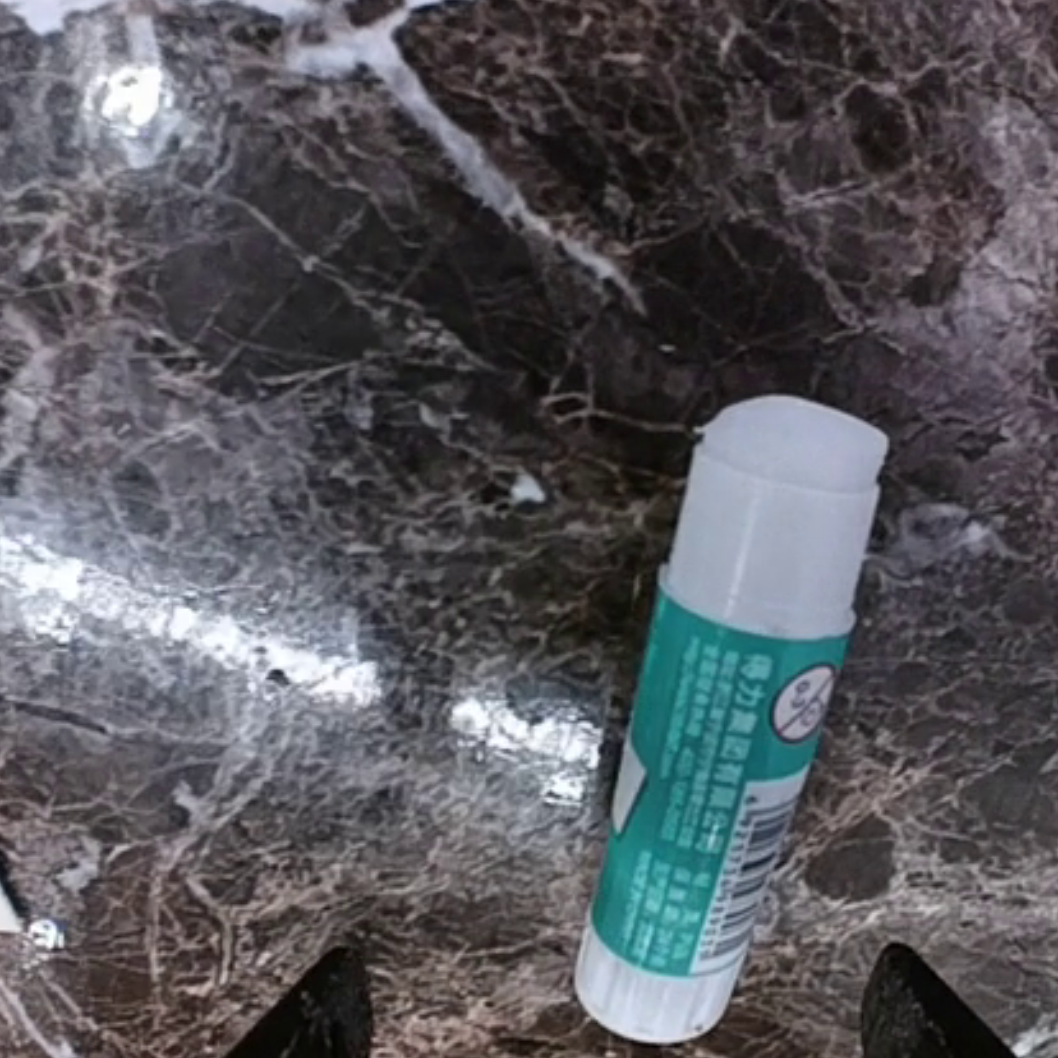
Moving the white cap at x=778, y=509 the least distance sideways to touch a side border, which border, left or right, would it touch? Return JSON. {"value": "right"}
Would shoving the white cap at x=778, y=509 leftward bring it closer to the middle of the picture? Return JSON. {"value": "yes"}
